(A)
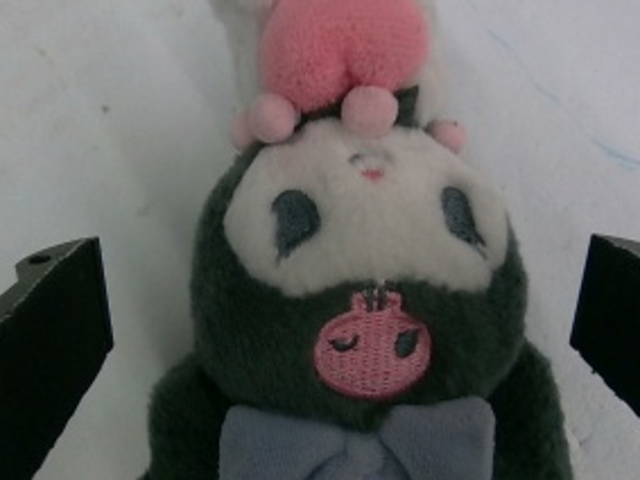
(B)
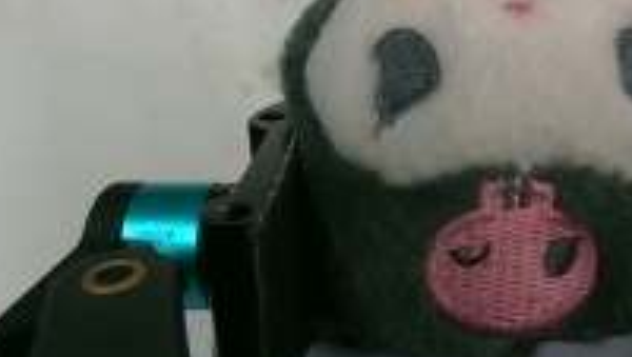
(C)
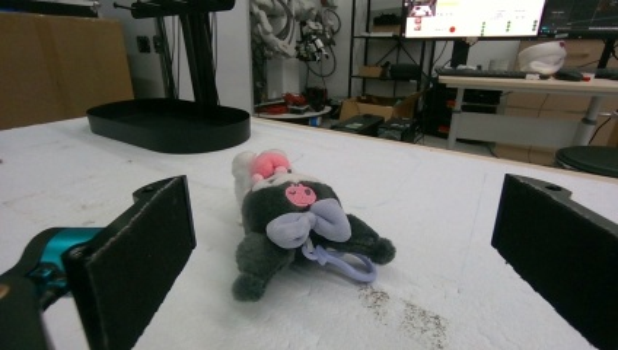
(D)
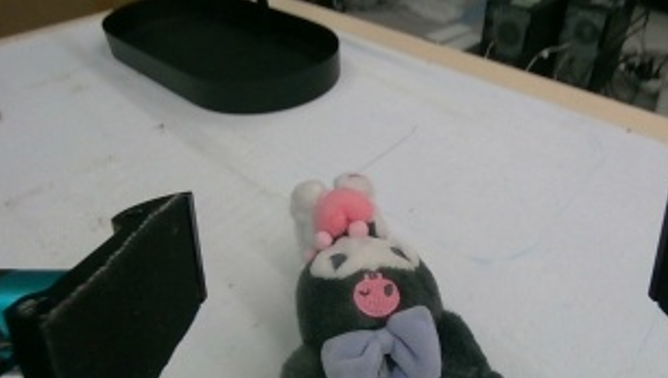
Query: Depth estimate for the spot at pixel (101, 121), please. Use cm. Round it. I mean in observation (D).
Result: 42
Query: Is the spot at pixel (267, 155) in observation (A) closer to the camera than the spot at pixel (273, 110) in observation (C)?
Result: Yes
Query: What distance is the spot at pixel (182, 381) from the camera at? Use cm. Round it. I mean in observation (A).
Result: 10
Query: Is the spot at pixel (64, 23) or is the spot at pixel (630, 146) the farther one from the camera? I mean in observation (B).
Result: spot at pixel (64, 23)
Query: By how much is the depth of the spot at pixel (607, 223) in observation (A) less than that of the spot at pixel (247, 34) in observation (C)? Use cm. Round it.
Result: 237
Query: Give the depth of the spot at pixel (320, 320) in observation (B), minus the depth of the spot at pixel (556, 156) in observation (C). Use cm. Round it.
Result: -95
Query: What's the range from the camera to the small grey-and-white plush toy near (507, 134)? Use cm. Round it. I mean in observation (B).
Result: 6
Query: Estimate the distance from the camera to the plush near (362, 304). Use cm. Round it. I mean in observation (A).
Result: 8
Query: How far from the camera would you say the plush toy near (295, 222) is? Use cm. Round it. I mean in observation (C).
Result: 17
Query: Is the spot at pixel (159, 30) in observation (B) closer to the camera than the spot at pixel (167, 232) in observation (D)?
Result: No
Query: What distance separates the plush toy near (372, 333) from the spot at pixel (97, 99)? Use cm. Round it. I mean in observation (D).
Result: 38
